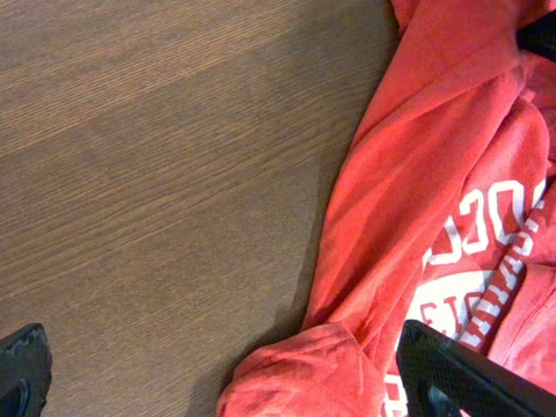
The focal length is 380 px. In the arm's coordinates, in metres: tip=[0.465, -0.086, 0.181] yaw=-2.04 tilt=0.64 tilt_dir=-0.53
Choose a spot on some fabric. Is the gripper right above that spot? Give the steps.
Fabric: at (459, 236)
Where the gripper would land: (213, 299)
Gap right in the picture ≈ 0.193 m
Gap up in the picture ≈ 0.050 m
Picture right, in the arm's axes = (cos(yaw), sin(yaw)) = (cos(-2.04), sin(-2.04)) = (-0.452, -0.892)
Picture up, in the arm's axes = (-sin(yaw), cos(yaw)) = (0.892, -0.452)
Move = gap right · picture right + gap up · picture up = 0.193 · (-0.452, -0.892) + 0.050 · (0.892, -0.452) = (-0.043, -0.195) m
Goal = tip + move = (0.465, -0.086) + (-0.043, -0.195) = (0.422, -0.281) m
Distance to move = √((-0.043)² + (-0.195)²) = 0.200 m
Lined up (within 0.02 m)? 0.200 ≥ 0.02, so no
